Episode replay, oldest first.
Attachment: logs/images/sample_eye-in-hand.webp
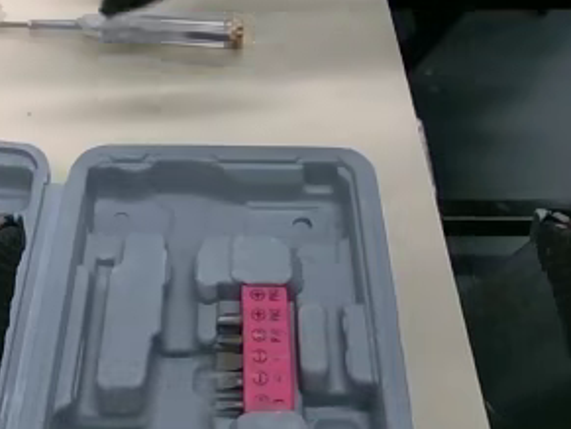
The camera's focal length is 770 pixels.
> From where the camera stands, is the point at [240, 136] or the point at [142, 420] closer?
Looks like the point at [142, 420].
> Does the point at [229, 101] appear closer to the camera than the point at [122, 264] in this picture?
no
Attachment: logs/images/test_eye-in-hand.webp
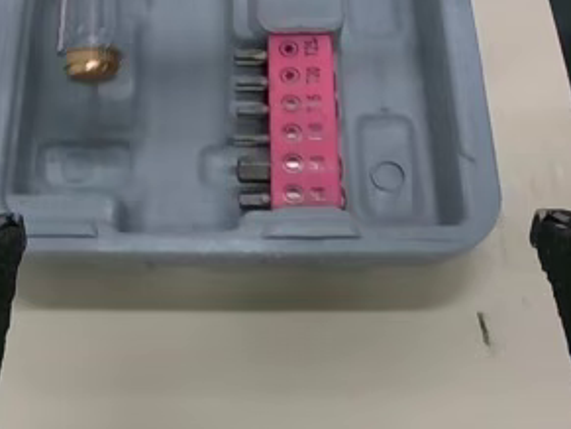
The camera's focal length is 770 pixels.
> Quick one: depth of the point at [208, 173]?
I'd say 18.0 centimetres.
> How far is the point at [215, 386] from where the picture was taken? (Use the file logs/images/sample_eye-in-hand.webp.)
Close to 25.0 centimetres.
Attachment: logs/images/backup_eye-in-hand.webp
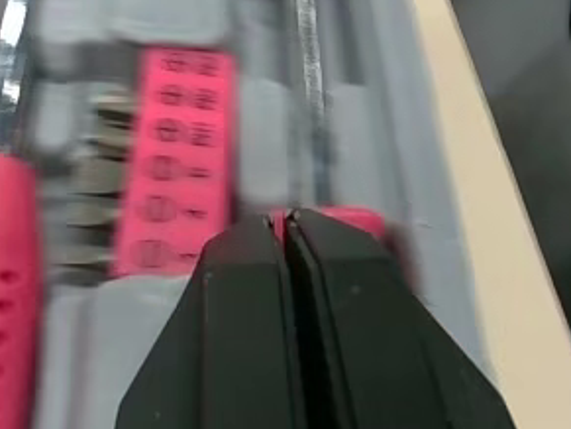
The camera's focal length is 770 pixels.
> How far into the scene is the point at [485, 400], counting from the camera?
6.7 centimetres from the camera.
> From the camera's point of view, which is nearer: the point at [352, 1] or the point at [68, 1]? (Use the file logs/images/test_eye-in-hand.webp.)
the point at [68, 1]
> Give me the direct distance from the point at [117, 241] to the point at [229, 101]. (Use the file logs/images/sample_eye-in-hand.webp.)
Straight line: 9.0 centimetres.
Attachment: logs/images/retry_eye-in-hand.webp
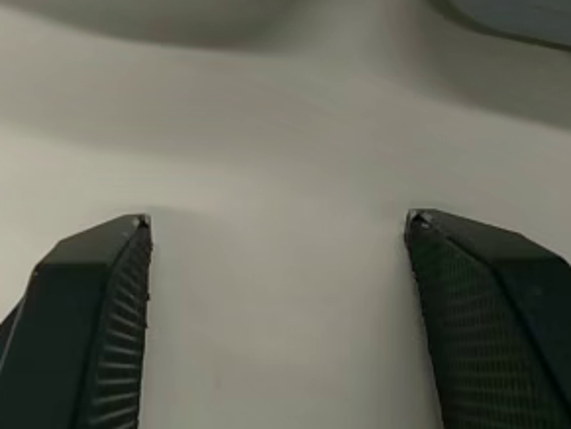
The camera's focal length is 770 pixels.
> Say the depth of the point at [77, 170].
About 11.2 centimetres from the camera.
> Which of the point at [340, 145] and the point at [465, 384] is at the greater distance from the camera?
It would be the point at [340, 145].
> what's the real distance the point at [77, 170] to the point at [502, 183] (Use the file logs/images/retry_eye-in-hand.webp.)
Around 6.0 centimetres.
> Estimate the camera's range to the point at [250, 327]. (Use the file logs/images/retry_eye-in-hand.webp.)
10.3 centimetres.
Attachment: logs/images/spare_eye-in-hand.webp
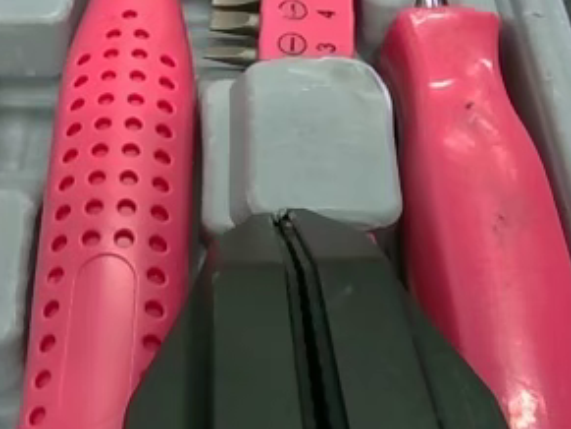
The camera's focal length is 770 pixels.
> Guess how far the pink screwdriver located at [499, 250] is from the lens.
Somewhere near 10.0 centimetres.
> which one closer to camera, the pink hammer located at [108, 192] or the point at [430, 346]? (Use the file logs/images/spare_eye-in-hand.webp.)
Looks like the point at [430, 346].
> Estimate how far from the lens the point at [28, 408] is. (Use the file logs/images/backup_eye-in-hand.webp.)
Its depth is about 10.0 centimetres.
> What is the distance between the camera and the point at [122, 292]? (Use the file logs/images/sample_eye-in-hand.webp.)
26.4 centimetres or so.
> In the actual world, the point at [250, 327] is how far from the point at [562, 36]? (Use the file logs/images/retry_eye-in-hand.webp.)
Looks like 5.6 centimetres.
